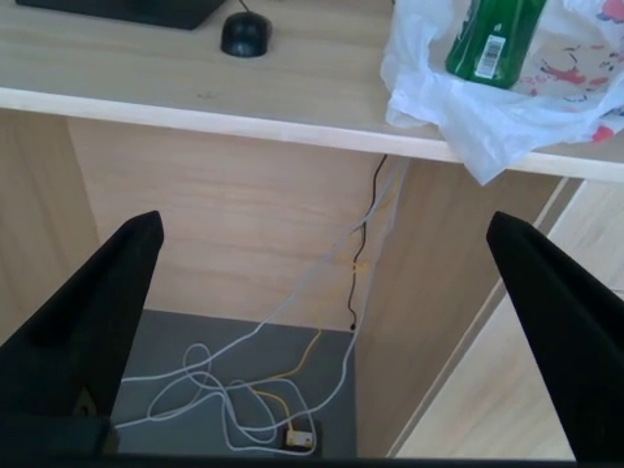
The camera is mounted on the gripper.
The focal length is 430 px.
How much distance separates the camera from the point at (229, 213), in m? It's 0.977 metres away.
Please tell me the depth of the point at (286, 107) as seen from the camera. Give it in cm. 36.0 centimetres.
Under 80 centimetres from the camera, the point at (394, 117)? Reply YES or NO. YES.
